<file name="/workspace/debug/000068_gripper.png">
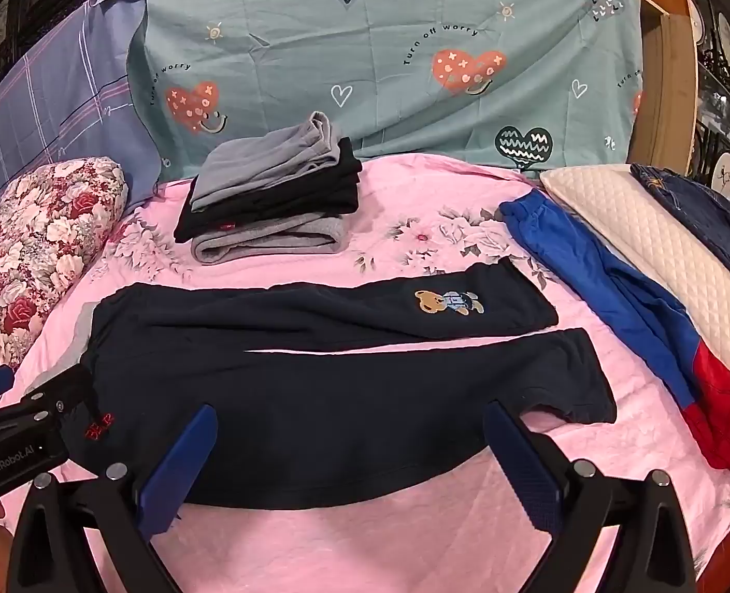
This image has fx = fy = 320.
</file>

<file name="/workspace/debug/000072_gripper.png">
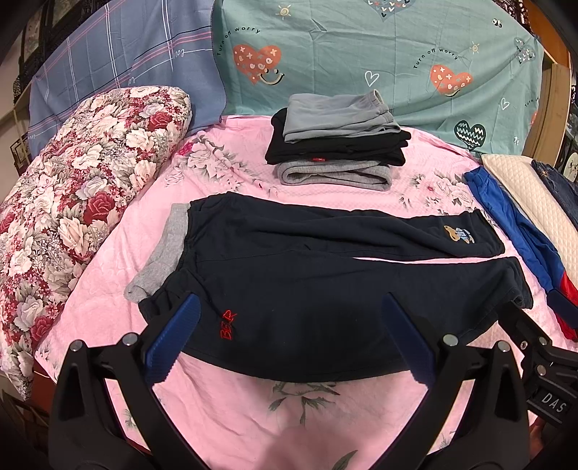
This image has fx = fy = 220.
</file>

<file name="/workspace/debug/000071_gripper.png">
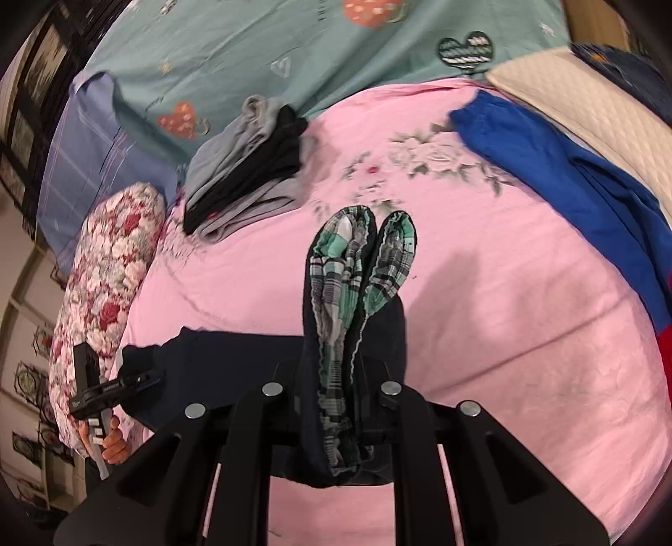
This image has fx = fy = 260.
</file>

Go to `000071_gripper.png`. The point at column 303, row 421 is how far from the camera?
0.070 m
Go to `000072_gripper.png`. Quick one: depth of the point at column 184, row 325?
0.089 m
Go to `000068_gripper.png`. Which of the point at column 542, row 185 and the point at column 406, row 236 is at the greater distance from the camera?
the point at column 542, row 185
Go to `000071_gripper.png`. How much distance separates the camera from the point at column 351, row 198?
0.374 m
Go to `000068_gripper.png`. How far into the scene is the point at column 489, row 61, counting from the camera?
0.482 m
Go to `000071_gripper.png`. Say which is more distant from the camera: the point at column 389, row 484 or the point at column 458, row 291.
the point at column 458, row 291
